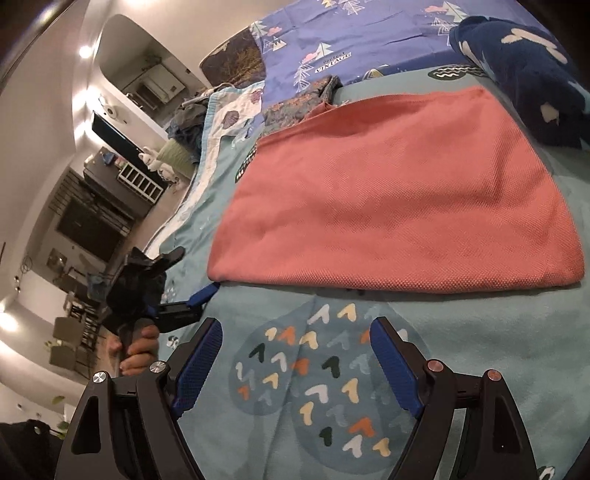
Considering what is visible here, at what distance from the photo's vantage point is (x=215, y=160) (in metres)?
0.87

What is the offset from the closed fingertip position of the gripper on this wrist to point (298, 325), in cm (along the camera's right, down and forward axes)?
(0.0, 1.2, 3.3)

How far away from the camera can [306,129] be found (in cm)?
29.0

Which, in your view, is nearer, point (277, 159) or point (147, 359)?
point (147, 359)

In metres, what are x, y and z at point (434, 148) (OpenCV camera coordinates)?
(0.119, -0.096, 0.155)

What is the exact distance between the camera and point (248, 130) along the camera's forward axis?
781mm

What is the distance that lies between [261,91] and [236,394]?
1136mm

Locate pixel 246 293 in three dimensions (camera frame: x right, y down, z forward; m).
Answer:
(-0.048, 0.033, 0.214)

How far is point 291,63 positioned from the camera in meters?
0.72

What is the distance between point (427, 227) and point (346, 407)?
4.90 inches

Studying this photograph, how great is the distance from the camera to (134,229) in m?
3.49

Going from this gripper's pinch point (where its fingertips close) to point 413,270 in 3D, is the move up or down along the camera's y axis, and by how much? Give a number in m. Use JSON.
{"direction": "up", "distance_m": 0.030}

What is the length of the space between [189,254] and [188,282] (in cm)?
11.3

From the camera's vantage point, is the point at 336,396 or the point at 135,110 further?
the point at 135,110

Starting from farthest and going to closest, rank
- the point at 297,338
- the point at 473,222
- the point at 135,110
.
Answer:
1. the point at 135,110
2. the point at 297,338
3. the point at 473,222

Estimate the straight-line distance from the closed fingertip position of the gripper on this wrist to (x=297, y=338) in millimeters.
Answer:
34

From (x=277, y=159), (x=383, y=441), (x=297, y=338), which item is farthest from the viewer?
(x=277, y=159)

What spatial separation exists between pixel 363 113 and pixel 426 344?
10.33 inches

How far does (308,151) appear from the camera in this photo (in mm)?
265

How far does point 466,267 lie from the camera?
10.5 centimetres

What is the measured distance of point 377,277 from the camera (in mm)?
136

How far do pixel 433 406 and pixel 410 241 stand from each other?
4.19 inches

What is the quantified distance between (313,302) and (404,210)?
0.310 ft

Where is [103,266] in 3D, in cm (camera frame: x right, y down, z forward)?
(-389.1, 14.1, 335.2)

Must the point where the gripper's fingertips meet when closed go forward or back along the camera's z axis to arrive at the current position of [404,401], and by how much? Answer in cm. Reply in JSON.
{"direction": "back", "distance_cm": 6.2}

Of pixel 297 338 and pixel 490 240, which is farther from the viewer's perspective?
pixel 297 338

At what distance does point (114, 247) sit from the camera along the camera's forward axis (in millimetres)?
3461
